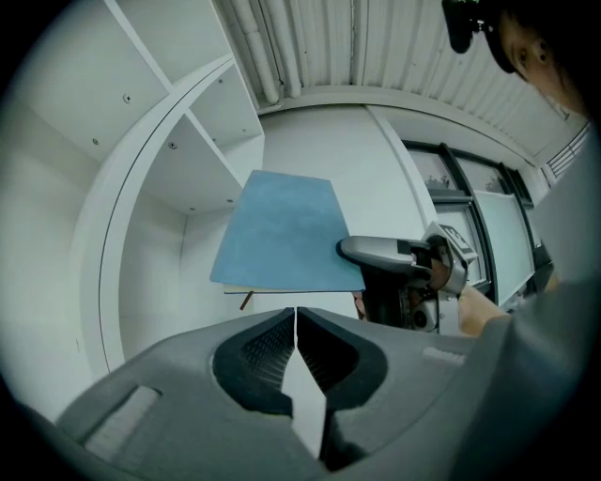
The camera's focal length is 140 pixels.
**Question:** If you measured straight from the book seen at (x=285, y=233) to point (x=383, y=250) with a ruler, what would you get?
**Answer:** Measured point to point, the book seen at (x=285, y=233) and point (x=383, y=250) are 10.7 centimetres apart.

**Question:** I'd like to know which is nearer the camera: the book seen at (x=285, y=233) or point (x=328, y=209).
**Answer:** Between the book seen at (x=285, y=233) and point (x=328, y=209), the one more in the foreground is the book seen at (x=285, y=233).

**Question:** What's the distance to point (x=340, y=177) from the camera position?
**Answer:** Point (x=340, y=177) has a depth from the camera of 74.6 centimetres.

